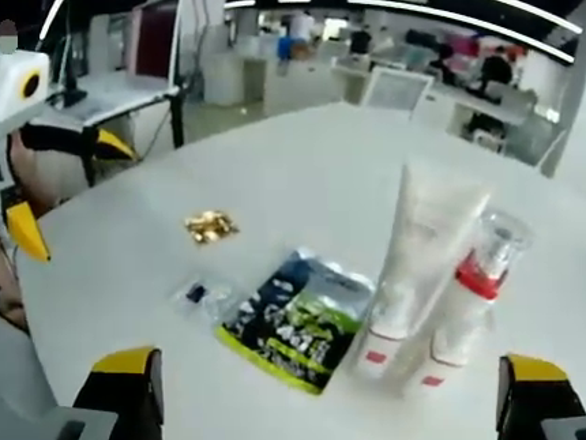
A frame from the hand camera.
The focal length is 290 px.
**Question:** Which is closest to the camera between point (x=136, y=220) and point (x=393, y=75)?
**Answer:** point (x=136, y=220)

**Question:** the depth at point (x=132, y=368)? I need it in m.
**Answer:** 0.085m

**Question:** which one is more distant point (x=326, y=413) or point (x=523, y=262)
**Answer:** point (x=523, y=262)

